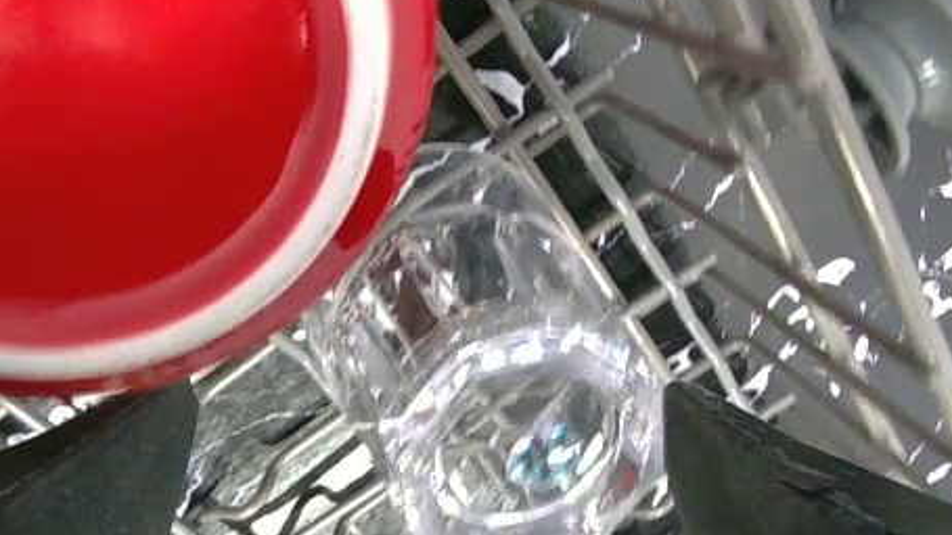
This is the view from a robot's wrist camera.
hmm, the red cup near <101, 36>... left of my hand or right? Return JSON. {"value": "left"}
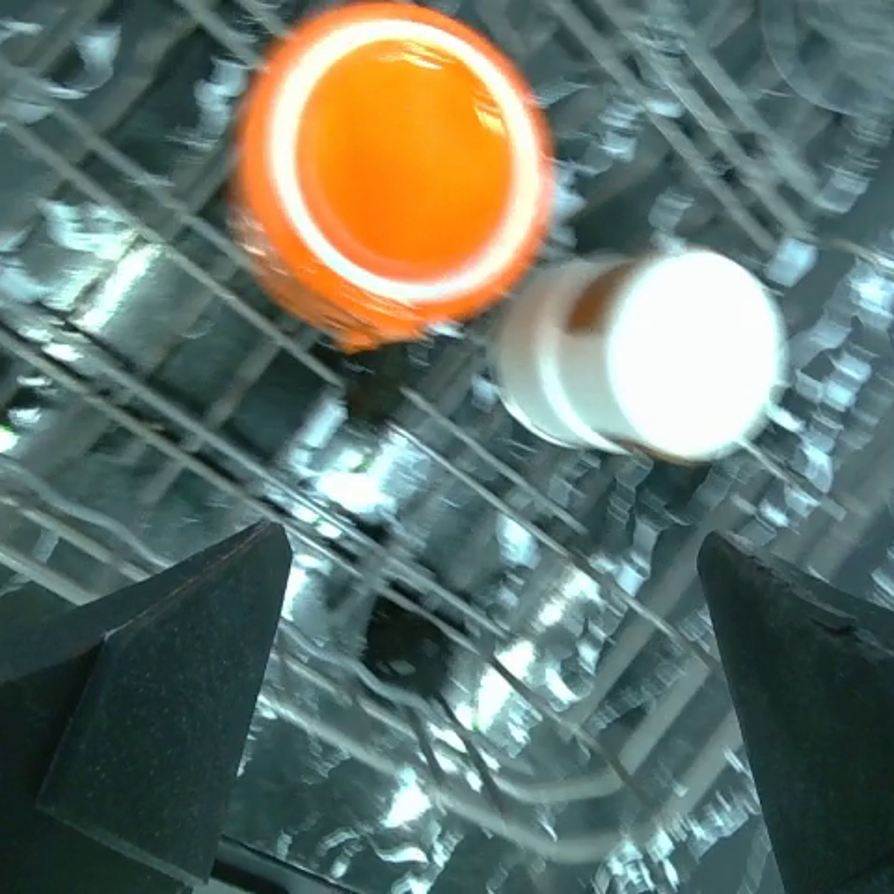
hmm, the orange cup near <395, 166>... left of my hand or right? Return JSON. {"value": "left"}
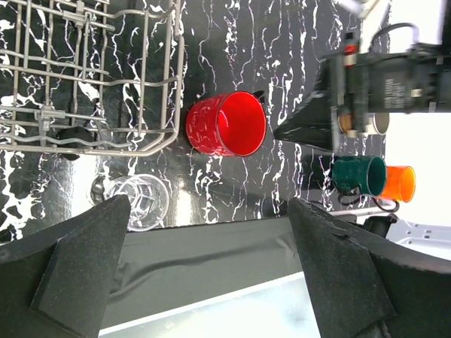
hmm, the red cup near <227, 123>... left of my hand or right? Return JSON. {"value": "right"}
